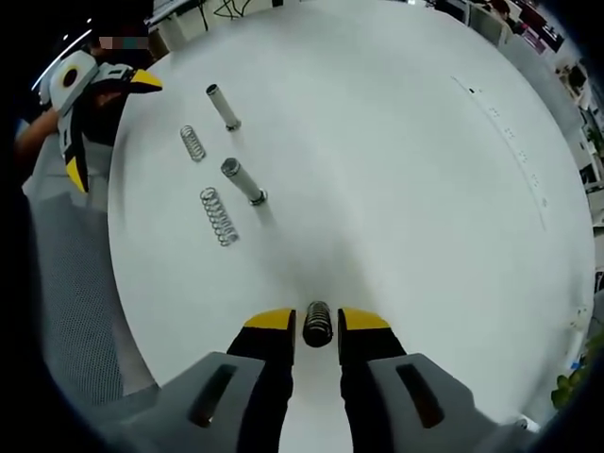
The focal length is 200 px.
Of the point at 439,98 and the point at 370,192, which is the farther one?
the point at 439,98

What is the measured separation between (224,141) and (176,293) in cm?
15.6

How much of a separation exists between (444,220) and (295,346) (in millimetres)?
164

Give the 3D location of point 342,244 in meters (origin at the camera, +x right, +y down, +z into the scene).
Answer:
(0.024, 0.016, 0.150)

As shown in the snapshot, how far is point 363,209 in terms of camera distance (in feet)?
0.509

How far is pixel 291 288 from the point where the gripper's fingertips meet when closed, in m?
0.030

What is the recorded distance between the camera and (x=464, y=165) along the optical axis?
6.31 inches

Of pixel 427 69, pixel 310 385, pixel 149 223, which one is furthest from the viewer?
pixel 427 69

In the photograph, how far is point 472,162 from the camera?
16.1 centimetres

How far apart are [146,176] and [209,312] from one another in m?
0.176

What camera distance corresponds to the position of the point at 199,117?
0.621 feet

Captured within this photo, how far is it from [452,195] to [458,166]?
38mm

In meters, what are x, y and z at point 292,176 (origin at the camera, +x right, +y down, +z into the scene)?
(-0.015, -0.040, 0.164)

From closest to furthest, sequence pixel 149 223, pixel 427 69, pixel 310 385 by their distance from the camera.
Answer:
pixel 310 385 < pixel 149 223 < pixel 427 69

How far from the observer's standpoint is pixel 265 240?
154 mm

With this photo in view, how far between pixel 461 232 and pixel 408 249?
61 millimetres

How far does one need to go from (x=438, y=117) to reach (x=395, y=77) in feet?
0.250

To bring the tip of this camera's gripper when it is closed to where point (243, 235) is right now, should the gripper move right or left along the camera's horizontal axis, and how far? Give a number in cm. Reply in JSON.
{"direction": "left", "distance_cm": 5.8}

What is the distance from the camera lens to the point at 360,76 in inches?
7.49

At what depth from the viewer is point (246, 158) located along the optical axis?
0.171 metres

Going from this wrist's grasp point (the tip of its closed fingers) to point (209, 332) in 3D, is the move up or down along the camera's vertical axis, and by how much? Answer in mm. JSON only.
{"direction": "down", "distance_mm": 33}

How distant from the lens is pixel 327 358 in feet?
0.432

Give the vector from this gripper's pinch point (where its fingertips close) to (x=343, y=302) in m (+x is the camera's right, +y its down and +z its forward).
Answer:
(0.020, -0.003, 0.015)

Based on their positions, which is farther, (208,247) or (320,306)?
(208,247)

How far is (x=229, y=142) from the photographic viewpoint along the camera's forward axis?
176 mm

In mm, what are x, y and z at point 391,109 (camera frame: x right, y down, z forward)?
(86, -121, 177)

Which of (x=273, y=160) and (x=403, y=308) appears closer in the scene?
(x=403, y=308)
